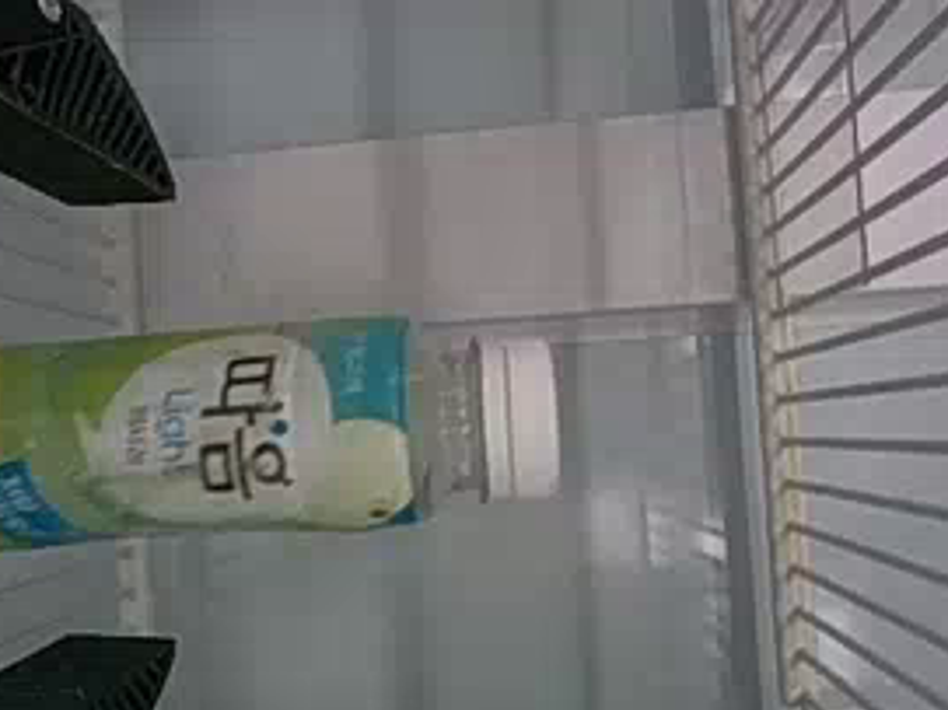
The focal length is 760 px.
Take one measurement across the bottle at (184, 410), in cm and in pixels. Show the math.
Actual size ≈ 4.7 cm
Endpoints: (179, 335), (193, 527)
Size in pixels = √((193 - 179)² + (527 - 335)²) = 193 px
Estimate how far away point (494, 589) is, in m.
0.35
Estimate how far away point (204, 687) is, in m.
0.35
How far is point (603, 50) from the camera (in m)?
0.34
